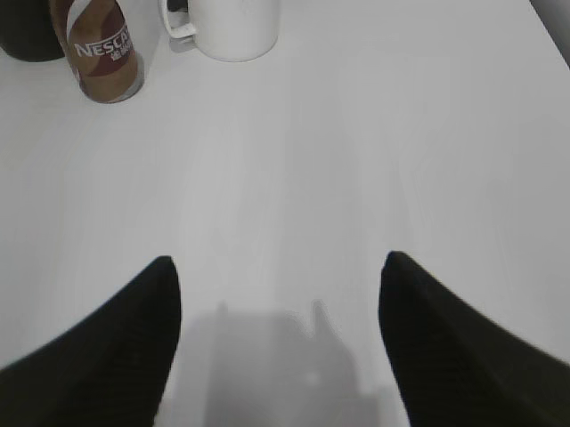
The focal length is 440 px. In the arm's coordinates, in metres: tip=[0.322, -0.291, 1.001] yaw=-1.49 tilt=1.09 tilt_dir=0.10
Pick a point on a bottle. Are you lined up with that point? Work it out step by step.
Bottle: at (92, 30)
Going straight down, the gripper lands at: (288, 417)
Error right in the image: about -0.141 m
Error up in the image: about 0.250 m
Image right, in the arm's axes = (cos(yaw), sin(yaw)) = (cos(-1.49), sin(-1.49)) = (0.081, -0.997)
Image up, in the arm's axes = (-sin(yaw), cos(yaw)) = (0.997, 0.081)
Move = error right * image right + error up * image up = -0.141 * (0.081, -0.997) + 0.250 * (0.997, 0.081) = (0.238, 0.161) m
Target = tip + move = (0.322, -0.291) + (0.238, 0.161) = (0.560, -0.130) m
Distance to move = sqrt(0.238^2 + 0.161^2) = 0.287 m
Lined up (within 0.02 m)? 0.287 >= 0.02, so no
